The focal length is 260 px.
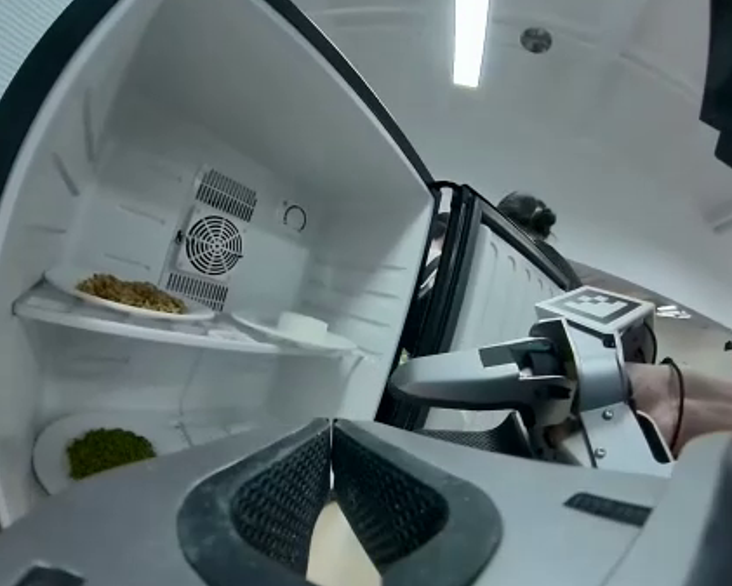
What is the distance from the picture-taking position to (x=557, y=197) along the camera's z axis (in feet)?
8.131

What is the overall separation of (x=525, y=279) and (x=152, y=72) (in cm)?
57.9

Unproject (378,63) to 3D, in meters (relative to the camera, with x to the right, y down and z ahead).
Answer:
(0.200, -2.372, 2.212)

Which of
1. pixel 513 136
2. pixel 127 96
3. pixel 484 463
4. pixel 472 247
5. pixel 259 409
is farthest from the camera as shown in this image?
pixel 513 136

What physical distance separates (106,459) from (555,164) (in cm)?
357.1

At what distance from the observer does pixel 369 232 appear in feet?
1.278

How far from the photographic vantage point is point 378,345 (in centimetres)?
34.9

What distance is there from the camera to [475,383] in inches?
5.49

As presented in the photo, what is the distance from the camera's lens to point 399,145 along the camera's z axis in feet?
0.862

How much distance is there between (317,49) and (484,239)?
0.999 feet

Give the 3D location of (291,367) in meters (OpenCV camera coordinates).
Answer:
(-0.123, 0.127, 0.419)

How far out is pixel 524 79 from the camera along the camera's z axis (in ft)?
6.517

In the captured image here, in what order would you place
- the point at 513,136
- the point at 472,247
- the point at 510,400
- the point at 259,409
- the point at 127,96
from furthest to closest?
the point at 513,136 > the point at 259,409 > the point at 472,247 > the point at 127,96 > the point at 510,400

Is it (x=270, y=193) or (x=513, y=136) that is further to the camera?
(x=513, y=136)

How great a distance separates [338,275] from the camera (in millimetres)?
408

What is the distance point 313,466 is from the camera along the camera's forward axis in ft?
0.292

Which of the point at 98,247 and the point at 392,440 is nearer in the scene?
the point at 392,440

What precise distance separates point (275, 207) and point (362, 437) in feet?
1.221

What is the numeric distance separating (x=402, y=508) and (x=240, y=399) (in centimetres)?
39.1

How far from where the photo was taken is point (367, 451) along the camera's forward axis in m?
0.084

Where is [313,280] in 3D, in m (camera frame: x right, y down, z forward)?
(-0.088, -0.020, 0.435)

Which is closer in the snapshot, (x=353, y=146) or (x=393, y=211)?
(x=353, y=146)

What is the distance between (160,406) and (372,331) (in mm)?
309
